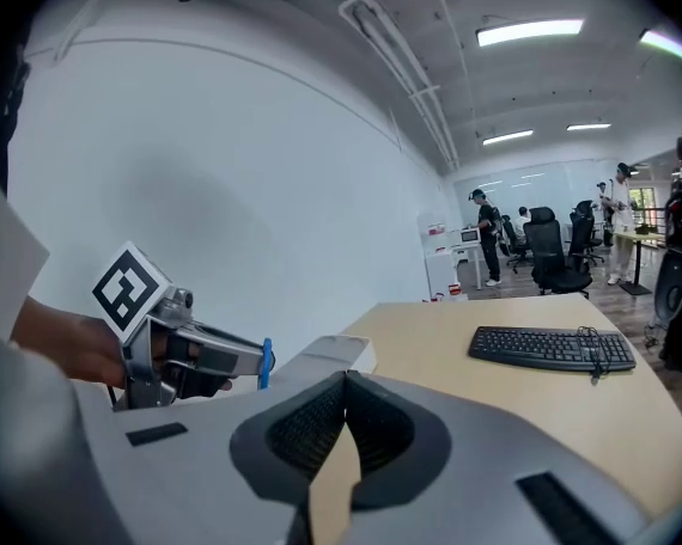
Input: Please report the distance between the lens and the spot at pixel (489, 264). No need to be exact. Tell me briefly.
Output: About 248 cm from the camera.
Input: The spot at pixel (406, 198) is less than 300 cm from camera, true?
Output: Yes.
Input: I want to know how far the spot at pixel (291, 133) is from the camera. No need to be exact. Tell me briefly.
Output: 69 cm, roughly.
Input: Work out how far the spot at pixel (291, 133) is from the spot at pixel (406, 198). No need to be exact. Tell me briefly.
Output: About 130 cm, straight-line.
Input: Is the spot at pixel (323, 298) or is the spot at pixel (455, 289) the farther one from the camera? Tell me briefly.
Output: Probably the spot at pixel (455, 289).
Input: Distance from the spot at pixel (407, 175) to the spot at pixel (489, 264)? No need to be exact. Tell me briefly.
Output: Around 208 cm, point to point.
